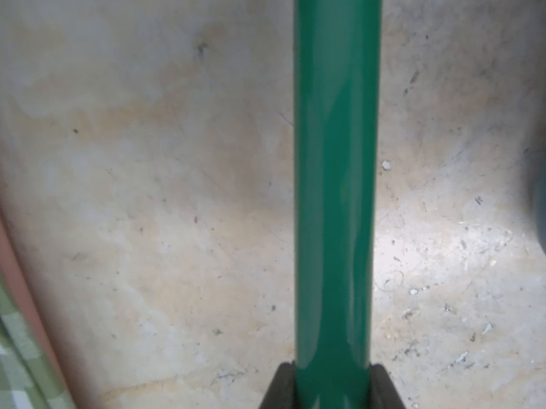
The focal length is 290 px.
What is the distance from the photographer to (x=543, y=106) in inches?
3.89

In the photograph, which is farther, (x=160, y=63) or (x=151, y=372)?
(x=151, y=372)

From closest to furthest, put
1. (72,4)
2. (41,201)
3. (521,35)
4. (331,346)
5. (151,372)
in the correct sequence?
(331,346)
(521,35)
(72,4)
(41,201)
(151,372)

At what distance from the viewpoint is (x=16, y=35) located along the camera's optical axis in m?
0.125

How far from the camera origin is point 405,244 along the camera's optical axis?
5.04 inches

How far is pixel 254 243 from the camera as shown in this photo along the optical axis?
14.0 centimetres

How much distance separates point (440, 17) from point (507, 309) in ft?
0.438

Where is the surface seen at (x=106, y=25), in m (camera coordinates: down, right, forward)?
(-0.061, -0.059, 0.118)

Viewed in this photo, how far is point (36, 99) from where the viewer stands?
133mm

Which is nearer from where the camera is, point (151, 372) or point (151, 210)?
point (151, 210)

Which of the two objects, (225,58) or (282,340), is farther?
(282,340)

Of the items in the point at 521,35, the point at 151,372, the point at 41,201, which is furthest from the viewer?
the point at 151,372

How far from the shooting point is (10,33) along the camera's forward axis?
0.125 m

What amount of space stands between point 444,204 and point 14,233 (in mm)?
199

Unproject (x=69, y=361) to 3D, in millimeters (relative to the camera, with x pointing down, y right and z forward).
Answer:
(83, -112, 184)

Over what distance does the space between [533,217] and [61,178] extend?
0.210 meters

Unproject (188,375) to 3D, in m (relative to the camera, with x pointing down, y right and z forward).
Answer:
(0.092, -0.047, 0.176)

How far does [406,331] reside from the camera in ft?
0.474

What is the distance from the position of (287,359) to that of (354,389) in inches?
3.98

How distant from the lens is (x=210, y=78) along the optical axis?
118 millimetres

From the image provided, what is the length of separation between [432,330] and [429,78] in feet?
0.386

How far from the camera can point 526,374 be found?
143mm

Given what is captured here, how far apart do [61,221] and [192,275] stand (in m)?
0.063
